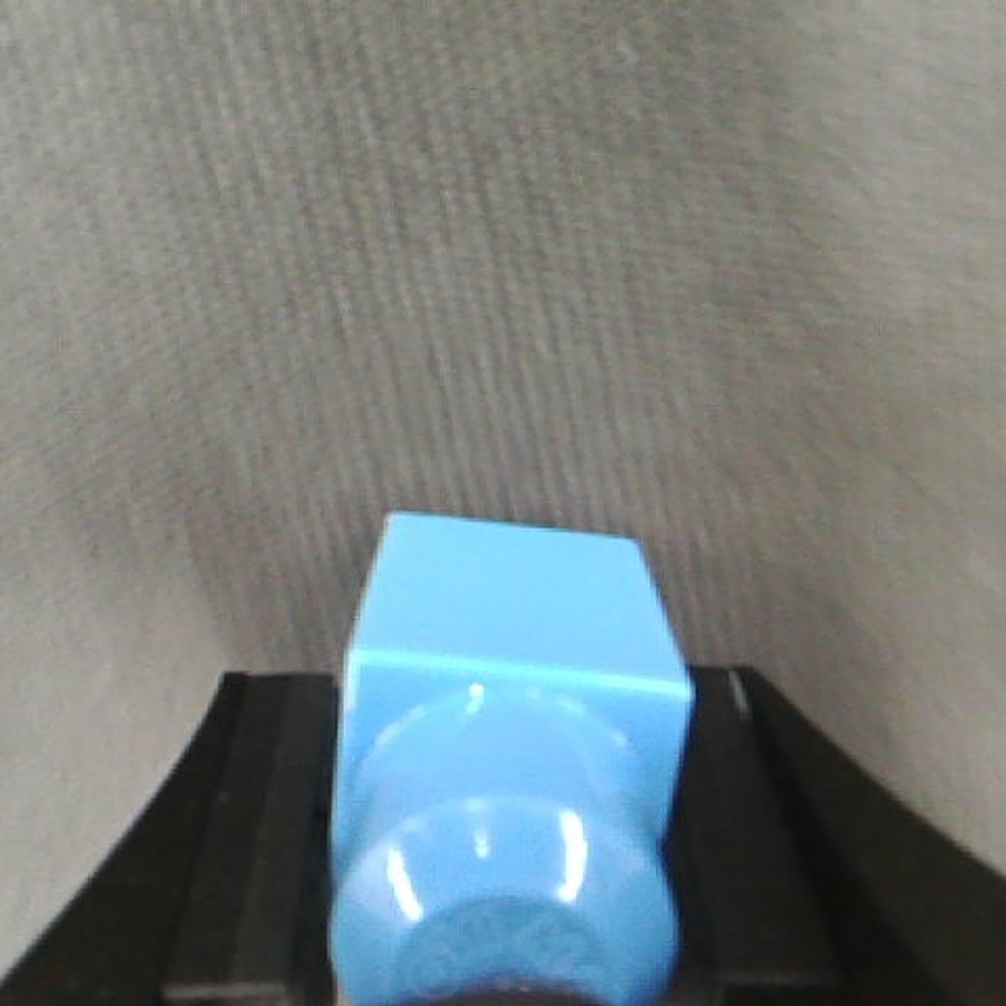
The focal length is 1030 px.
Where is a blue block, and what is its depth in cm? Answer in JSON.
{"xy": [516, 690], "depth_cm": 8.9}
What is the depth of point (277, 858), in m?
0.09
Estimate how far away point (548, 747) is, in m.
0.08
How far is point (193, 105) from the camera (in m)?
0.12
